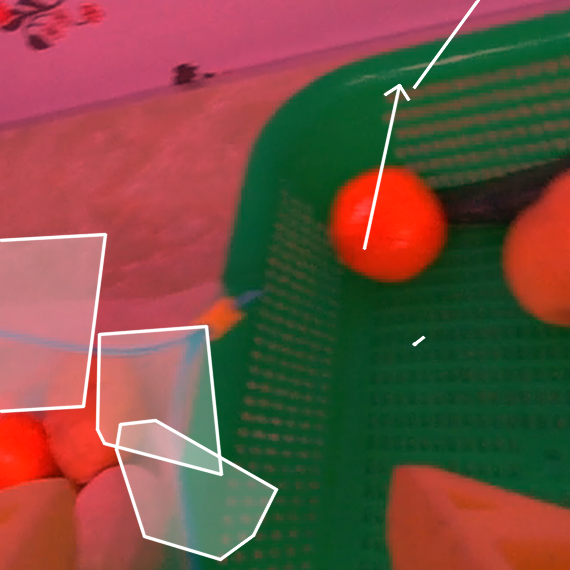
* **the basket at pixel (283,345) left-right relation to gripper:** right
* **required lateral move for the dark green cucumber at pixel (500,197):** right
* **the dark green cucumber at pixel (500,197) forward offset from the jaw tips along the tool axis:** 27 centimetres
